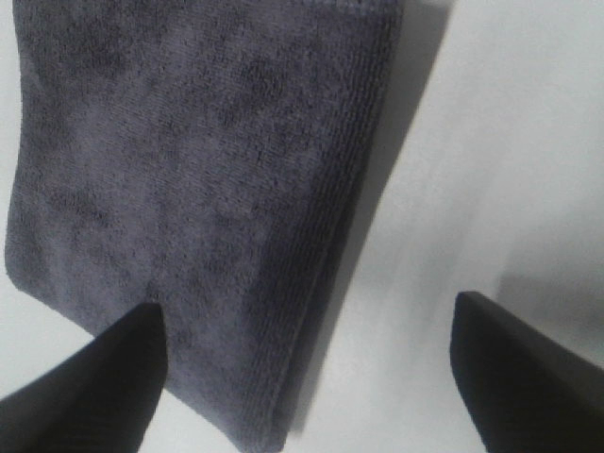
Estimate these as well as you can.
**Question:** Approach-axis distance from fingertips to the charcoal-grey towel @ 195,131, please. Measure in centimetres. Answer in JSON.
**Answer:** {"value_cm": 6.7}

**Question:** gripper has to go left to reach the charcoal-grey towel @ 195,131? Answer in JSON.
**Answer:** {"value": true}

